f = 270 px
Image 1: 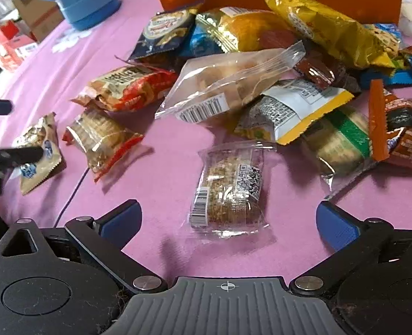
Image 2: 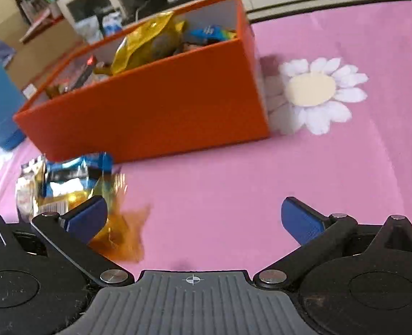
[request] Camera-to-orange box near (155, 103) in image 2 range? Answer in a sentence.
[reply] Measured from the camera, the orange box near (155, 103) in image 2 is 226 mm away.
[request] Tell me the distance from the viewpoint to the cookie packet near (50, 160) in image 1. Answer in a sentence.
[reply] The range from the camera to the cookie packet near (50, 160) in image 1 is 247 mm.
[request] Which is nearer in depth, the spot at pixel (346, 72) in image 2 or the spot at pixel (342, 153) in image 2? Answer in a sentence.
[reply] Of the spot at pixel (346, 72) in image 2 and the spot at pixel (342, 153) in image 2, nearest the camera position is the spot at pixel (342, 153) in image 2.
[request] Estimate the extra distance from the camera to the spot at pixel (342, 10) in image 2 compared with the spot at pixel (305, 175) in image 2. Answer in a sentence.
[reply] With the spot at pixel (305, 175) in image 2 set to zero depth, the spot at pixel (342, 10) in image 2 sits at 167 mm.
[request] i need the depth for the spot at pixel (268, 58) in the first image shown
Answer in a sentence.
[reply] From the lens, the spot at pixel (268, 58) in the first image shown is about 169 mm away.
